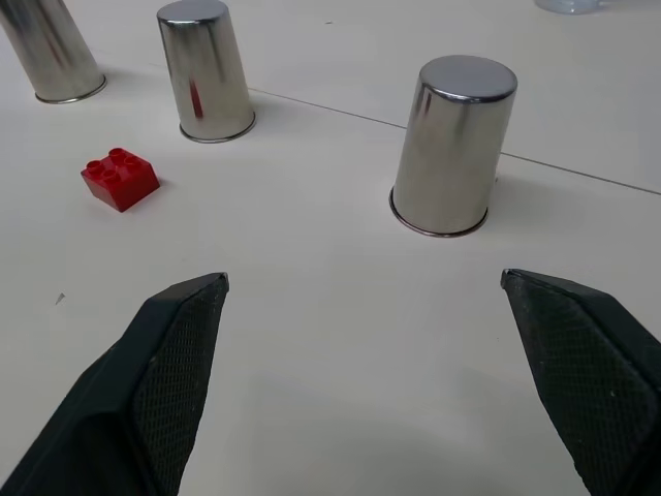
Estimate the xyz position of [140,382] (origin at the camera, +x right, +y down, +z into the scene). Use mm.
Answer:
(-27, 20, 60)

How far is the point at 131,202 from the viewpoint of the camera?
0.247 meters

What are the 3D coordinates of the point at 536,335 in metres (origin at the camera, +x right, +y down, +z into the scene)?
(0.046, 0.019, 0.089)

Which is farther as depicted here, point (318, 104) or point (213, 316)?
point (318, 104)

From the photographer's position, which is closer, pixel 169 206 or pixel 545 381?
pixel 545 381

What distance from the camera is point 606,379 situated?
0.218 feet

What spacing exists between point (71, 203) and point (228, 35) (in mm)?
145

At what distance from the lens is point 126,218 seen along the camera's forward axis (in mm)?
241

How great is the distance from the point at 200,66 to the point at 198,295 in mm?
225

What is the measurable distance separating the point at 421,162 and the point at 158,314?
0.166 meters

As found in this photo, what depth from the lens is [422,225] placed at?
0.226 m

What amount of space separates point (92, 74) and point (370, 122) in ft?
0.805

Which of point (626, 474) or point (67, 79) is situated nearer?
point (626, 474)

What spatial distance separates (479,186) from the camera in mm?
212

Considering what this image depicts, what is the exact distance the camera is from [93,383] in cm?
5.9

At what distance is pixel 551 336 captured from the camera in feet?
0.272

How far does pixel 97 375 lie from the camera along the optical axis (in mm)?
61

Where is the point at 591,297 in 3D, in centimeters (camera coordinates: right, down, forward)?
(5.1, 0.9, 7.7)

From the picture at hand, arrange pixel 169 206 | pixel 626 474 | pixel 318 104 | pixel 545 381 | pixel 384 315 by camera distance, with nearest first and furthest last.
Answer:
pixel 626 474 → pixel 545 381 → pixel 384 315 → pixel 169 206 → pixel 318 104

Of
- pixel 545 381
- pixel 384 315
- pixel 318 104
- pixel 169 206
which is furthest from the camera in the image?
pixel 318 104

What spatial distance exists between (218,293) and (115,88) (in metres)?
0.334

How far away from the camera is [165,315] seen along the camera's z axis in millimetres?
72

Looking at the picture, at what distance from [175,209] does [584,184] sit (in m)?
0.251
